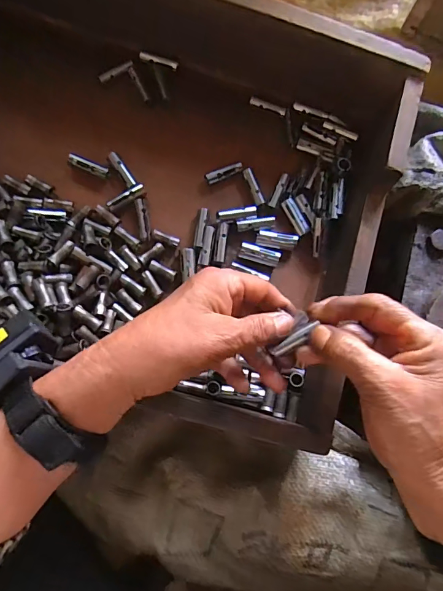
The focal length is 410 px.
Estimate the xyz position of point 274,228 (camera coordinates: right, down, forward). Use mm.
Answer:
(50, -64, 384)

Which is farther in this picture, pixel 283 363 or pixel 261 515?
pixel 261 515

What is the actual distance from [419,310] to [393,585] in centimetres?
23.1

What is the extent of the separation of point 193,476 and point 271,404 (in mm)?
93

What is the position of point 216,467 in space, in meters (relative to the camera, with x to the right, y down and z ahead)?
(-0.005, 0.150, 0.355)

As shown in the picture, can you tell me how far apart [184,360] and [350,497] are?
21.2cm

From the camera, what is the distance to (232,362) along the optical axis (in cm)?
29.6

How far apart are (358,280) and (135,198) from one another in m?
0.209

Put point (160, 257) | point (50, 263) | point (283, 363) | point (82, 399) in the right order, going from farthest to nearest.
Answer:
point (160, 257) > point (50, 263) > point (283, 363) > point (82, 399)

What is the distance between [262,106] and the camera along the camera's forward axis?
399 millimetres

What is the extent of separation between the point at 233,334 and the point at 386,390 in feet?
0.309

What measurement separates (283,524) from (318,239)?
25.0 centimetres

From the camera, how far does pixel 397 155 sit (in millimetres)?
327

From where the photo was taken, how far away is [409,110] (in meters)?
0.336

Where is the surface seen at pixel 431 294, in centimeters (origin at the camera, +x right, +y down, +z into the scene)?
(18.4, -0.1, 35.5)

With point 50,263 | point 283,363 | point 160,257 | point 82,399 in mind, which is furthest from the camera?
point 160,257

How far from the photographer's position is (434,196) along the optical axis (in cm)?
36.3

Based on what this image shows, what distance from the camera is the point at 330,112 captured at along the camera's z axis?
1.338 ft

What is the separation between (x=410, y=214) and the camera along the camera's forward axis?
376 mm

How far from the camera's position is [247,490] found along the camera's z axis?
34.8 centimetres

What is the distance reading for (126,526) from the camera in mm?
340

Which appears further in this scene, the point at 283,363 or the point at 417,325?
the point at 283,363
